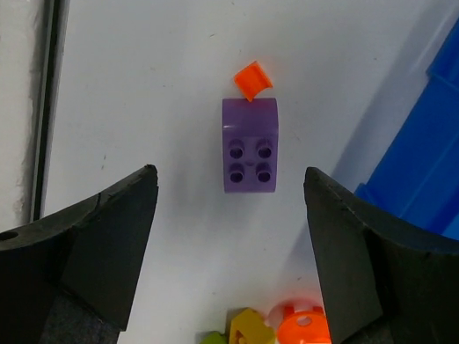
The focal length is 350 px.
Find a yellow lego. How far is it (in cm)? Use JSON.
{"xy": [249, 330], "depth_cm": 26.7}
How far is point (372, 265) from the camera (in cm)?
6.9
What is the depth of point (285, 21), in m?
0.18
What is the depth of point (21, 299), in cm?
6.1
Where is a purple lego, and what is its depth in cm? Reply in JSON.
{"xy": [249, 121], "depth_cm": 19.8}
